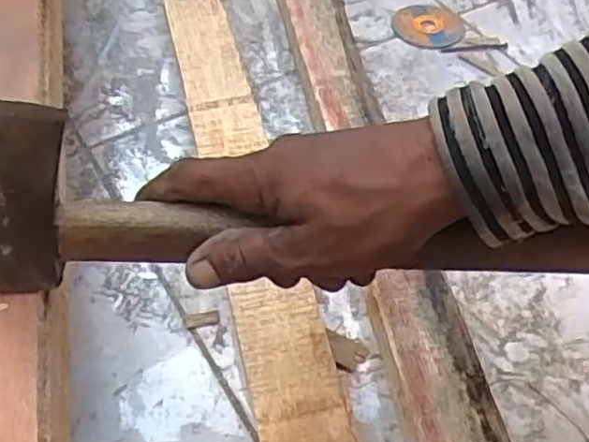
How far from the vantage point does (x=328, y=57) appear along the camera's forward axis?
604 millimetres

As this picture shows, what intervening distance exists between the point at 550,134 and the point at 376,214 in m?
0.074

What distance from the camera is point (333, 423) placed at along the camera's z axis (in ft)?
1.295

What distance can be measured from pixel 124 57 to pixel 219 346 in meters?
0.308

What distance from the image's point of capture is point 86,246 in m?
0.332

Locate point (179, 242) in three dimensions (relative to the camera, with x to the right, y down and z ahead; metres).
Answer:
(-0.055, 0.010, 0.331)

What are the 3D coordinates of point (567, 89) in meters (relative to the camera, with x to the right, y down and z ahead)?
(0.106, -0.051, 0.268)

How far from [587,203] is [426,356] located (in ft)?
0.575

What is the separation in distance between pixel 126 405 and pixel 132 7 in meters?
0.409

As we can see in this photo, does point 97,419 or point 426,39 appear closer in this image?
point 97,419

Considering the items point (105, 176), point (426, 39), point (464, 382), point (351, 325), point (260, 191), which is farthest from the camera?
point (426, 39)

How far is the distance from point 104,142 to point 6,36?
0.132 meters

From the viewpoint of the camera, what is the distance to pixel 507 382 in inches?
17.88

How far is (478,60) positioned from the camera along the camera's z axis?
674 mm

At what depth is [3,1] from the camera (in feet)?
1.573

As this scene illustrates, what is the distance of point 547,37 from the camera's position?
0.704 metres

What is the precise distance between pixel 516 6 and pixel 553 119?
526 millimetres

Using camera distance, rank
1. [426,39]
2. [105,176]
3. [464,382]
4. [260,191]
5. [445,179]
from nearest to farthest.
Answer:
1. [445,179]
2. [260,191]
3. [464,382]
4. [105,176]
5. [426,39]

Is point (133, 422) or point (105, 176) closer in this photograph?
point (133, 422)

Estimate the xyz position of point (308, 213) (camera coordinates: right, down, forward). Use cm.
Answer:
(0.6, -0.3, 29.5)

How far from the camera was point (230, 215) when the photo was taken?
327 millimetres

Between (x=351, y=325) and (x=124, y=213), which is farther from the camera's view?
(x=351, y=325)

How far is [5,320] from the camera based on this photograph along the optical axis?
337 millimetres
